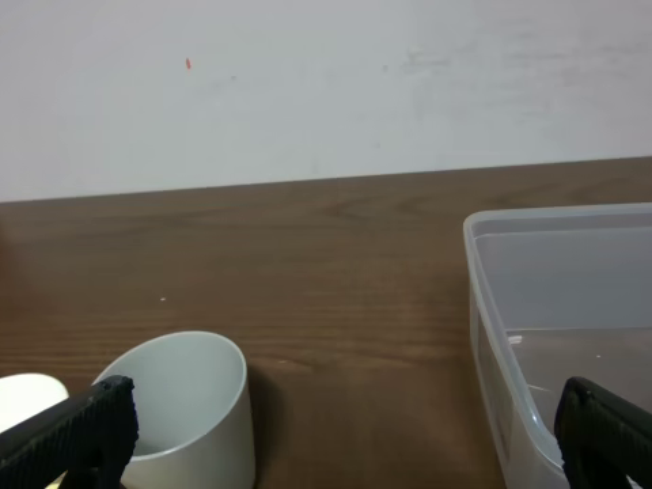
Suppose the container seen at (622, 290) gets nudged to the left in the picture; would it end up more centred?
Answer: yes
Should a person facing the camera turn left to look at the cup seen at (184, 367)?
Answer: no
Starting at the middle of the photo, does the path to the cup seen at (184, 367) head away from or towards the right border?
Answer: away from
